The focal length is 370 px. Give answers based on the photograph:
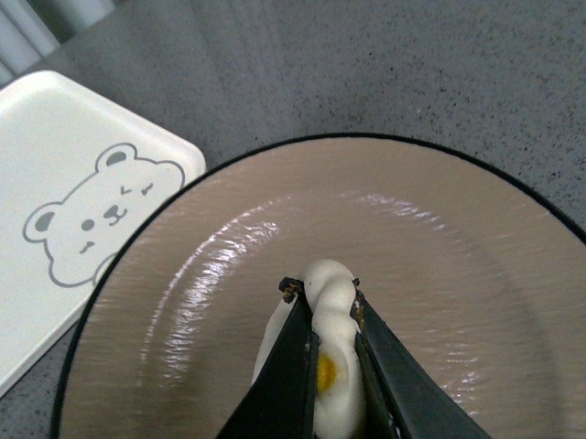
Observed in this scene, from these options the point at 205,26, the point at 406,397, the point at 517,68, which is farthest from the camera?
the point at 205,26

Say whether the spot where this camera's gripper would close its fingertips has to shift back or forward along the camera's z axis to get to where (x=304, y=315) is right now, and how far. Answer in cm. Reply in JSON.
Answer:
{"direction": "back", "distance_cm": 2.1}

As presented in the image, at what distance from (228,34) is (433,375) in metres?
0.36

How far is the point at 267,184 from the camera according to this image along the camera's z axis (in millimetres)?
194

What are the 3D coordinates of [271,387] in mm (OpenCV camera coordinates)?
(-4, 28, 63)

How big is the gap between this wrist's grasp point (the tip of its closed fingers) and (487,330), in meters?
0.09

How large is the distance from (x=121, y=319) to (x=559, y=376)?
0.574ft

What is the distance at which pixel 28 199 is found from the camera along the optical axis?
0.29m

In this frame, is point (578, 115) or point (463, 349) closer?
point (463, 349)

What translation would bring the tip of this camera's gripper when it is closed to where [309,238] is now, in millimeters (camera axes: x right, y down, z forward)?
(0, -15, 87)

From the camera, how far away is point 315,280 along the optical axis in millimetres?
93

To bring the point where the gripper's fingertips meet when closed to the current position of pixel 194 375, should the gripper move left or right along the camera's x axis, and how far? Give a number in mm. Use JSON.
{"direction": "left", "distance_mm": 53}

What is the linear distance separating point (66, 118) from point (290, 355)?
366 mm

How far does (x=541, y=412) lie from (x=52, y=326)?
246 mm

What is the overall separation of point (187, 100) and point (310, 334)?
0.29 m

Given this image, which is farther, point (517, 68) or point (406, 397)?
point (517, 68)

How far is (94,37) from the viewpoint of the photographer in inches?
16.64

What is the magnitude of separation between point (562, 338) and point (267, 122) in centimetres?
22.6

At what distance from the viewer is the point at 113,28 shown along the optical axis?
0.43 m

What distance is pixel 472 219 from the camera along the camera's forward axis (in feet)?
0.53

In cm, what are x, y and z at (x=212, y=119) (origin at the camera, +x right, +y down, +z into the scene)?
(-6.5, -8.6, 29.7)

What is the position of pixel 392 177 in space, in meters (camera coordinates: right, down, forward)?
(0.050, -0.023, 0.182)

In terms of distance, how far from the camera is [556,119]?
0.755ft

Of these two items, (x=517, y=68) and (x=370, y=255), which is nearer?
(x=370, y=255)

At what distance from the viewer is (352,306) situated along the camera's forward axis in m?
0.08

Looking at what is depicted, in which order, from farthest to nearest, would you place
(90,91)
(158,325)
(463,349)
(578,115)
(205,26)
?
(205,26) → (90,91) → (578,115) → (158,325) → (463,349)

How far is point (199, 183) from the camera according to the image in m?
0.19
